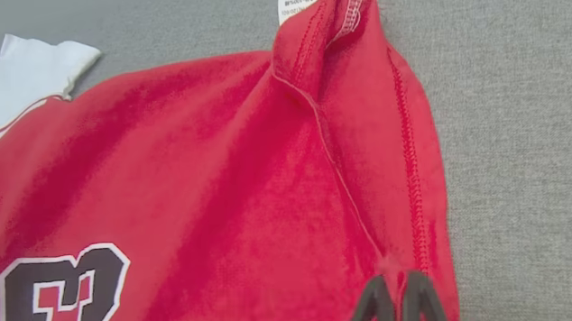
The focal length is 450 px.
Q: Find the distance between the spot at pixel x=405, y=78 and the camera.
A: approximately 21.7 cm
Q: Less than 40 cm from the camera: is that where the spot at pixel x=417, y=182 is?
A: yes
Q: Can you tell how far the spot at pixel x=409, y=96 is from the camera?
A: approximately 21.0 cm
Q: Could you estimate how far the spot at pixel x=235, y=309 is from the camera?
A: approximately 19.1 cm
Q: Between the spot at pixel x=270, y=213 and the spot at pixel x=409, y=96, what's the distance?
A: approximately 8.4 cm
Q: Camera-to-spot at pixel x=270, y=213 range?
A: approximately 21.1 cm
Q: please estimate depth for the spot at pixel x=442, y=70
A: approximately 21.6 cm
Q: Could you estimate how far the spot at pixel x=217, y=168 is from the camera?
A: approximately 21.6 cm
